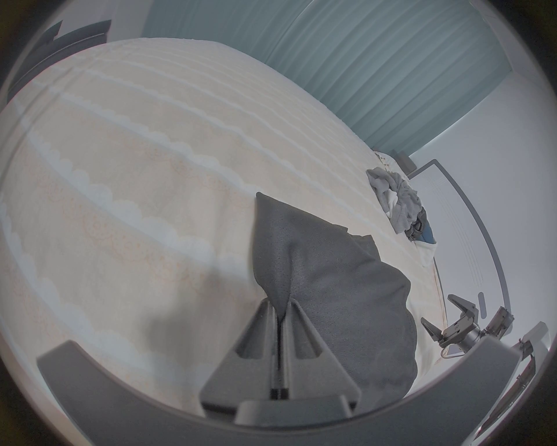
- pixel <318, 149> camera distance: 0.298 m
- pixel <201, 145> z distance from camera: 0.135 m
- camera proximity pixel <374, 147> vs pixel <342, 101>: Pixel <342, 101>
